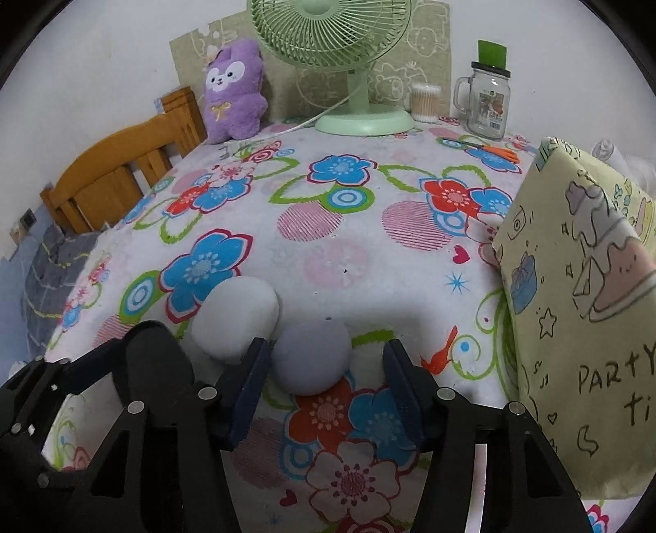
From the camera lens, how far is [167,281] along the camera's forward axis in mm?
180

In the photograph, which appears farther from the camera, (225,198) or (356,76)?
(356,76)

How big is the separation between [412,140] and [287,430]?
0.370 metres

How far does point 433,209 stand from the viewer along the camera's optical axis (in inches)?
7.74

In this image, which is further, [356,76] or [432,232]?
[356,76]

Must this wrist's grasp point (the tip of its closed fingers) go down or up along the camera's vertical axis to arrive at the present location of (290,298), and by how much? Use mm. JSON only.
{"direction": "up", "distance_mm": 26}

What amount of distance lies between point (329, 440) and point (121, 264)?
264 millimetres

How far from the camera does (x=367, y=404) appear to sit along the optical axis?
0.357 ft

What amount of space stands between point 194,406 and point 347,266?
0.125 m

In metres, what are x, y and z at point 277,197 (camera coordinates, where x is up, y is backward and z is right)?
(0.081, -0.233, -0.047)

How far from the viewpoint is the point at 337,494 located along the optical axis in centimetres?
8.2

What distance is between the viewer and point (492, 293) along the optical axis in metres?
0.138

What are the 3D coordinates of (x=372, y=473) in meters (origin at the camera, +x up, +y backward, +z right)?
(-0.085, -0.087, 0.021)

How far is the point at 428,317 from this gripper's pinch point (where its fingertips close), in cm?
6.0

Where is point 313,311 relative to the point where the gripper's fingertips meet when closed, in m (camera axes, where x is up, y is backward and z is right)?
(0.019, -0.017, -0.009)

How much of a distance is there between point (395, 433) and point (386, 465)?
0.054 feet

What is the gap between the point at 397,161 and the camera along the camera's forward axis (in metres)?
0.261

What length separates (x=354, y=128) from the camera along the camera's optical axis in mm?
329

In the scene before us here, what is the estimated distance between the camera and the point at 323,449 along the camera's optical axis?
9.7cm

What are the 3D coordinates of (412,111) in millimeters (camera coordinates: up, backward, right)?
(321, -380, 164)

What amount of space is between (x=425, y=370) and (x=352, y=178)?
0.688ft

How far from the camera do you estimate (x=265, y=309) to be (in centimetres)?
13.3

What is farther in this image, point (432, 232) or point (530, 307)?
point (432, 232)

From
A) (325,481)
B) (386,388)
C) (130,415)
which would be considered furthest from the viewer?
(386,388)

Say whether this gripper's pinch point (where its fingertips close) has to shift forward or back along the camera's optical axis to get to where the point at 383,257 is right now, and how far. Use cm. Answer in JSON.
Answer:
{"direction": "forward", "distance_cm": 3.8}

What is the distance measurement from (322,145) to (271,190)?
13.0 centimetres

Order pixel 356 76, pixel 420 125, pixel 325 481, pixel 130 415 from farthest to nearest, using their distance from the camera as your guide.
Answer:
pixel 420 125
pixel 356 76
pixel 325 481
pixel 130 415
